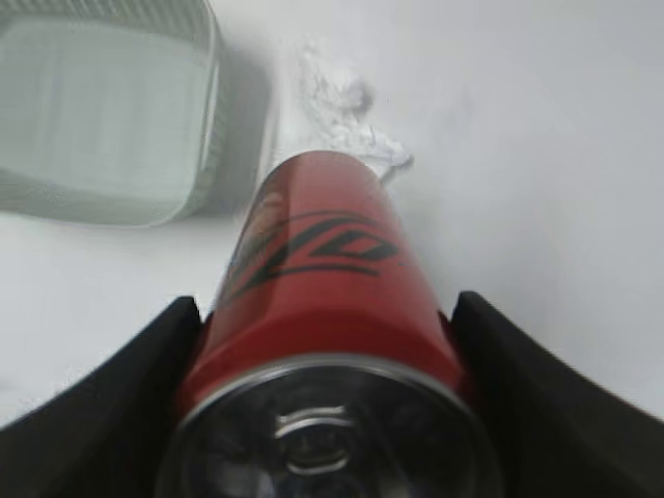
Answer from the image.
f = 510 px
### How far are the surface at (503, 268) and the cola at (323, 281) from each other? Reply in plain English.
30.3 cm

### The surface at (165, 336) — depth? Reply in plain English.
About 9.7 cm from the camera.

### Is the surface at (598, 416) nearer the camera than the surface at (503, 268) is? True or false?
True.

